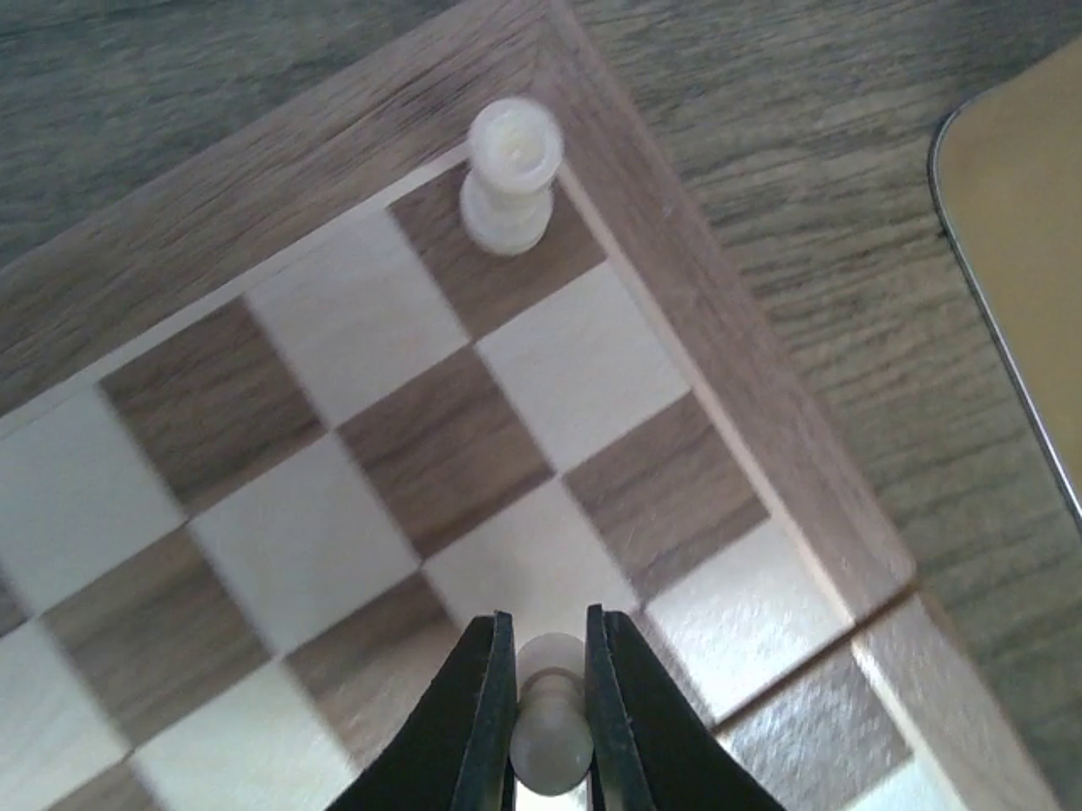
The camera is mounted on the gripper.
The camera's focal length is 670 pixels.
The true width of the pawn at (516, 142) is 1.2 cm.
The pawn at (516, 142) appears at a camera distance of 9.5 cm.
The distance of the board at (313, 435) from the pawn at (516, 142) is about 6.4 cm.
